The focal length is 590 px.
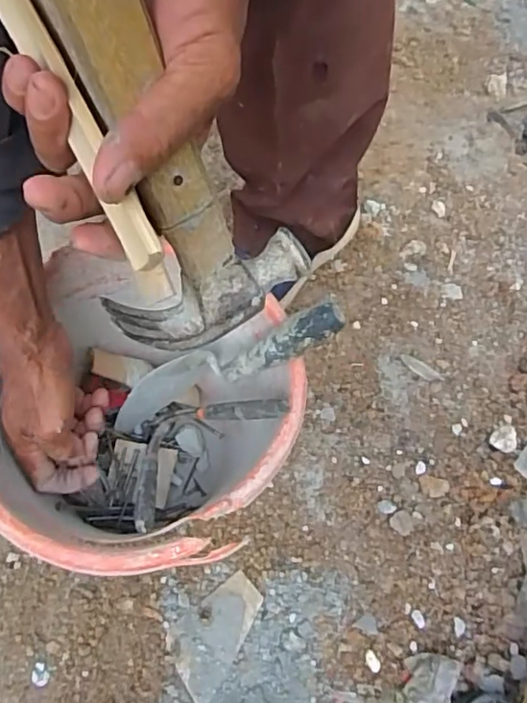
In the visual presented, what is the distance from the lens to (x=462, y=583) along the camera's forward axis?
622 millimetres

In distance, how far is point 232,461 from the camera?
606mm

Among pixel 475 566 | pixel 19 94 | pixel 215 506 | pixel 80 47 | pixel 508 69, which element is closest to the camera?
pixel 80 47

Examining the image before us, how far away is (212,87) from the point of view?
23.7 cm

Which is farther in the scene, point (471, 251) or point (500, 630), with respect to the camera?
point (471, 251)

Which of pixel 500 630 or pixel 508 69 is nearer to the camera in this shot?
pixel 500 630

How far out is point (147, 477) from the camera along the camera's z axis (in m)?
0.503

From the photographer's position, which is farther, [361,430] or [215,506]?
[361,430]

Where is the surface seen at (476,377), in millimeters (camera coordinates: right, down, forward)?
(260, 32, 739)

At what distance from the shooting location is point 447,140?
919 millimetres

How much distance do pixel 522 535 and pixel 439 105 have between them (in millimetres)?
691

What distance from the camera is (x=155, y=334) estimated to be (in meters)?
0.319

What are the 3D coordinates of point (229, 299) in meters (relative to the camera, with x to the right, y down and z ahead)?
(-0.019, -0.030, 0.332)

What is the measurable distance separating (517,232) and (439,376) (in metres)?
0.270

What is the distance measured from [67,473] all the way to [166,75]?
381mm

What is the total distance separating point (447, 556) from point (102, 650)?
36.2cm

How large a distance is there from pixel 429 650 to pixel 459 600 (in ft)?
0.196

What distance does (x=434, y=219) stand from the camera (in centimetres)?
83.7

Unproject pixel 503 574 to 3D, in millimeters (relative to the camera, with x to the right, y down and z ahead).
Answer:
(248, 231, 628)

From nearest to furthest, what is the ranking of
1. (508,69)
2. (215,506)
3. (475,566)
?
(215,506) → (475,566) → (508,69)

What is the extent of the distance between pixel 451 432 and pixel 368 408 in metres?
0.099

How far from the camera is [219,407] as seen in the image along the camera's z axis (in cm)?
54.0

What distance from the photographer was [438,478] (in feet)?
2.141
